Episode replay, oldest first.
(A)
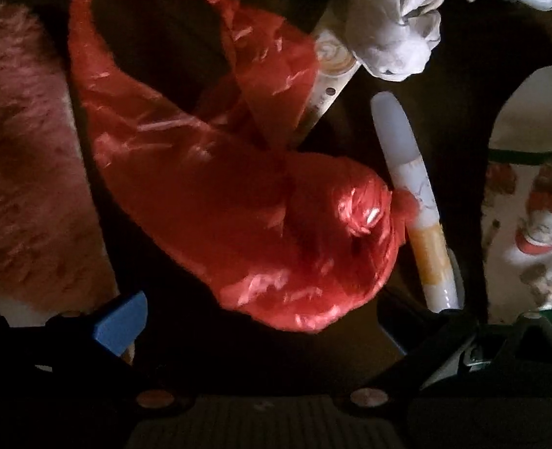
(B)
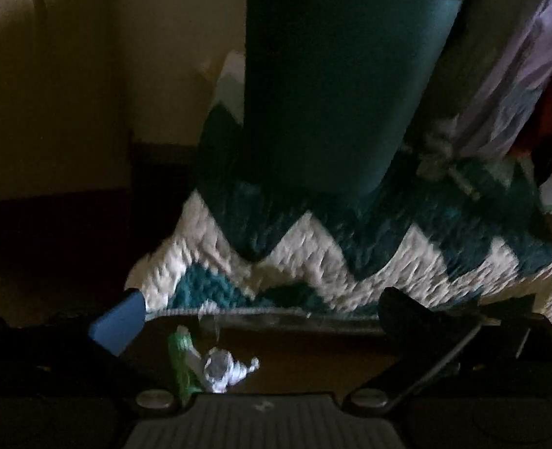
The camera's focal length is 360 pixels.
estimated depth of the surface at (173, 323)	73.2 cm.
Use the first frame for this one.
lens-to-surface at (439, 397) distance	6.0 cm.
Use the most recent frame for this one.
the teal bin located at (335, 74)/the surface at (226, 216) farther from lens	The surface at (226, 216).
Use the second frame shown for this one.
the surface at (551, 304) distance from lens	49.8 cm.
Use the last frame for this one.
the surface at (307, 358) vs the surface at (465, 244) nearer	The surface at (465, 244).
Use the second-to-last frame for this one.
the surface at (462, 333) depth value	8.3 cm.
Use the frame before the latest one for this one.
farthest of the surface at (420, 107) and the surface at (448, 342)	The surface at (420, 107).
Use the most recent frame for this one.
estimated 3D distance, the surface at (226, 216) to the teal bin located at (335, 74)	20.8 cm.
